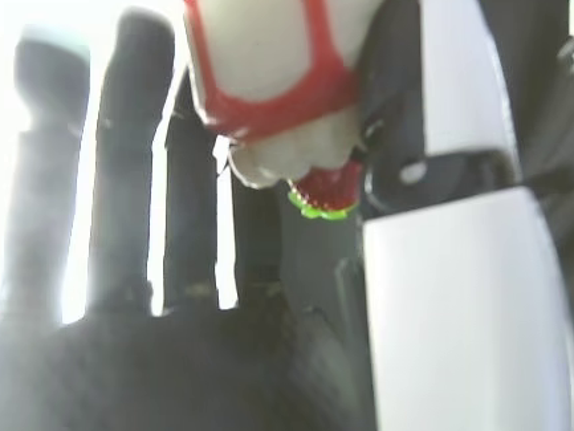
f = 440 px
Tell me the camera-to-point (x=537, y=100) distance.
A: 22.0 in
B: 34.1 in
B

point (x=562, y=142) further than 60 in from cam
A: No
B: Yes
A

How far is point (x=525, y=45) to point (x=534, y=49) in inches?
0.7 in.

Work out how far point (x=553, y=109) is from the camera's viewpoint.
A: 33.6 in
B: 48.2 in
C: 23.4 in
A

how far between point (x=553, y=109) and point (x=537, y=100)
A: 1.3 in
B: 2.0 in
A

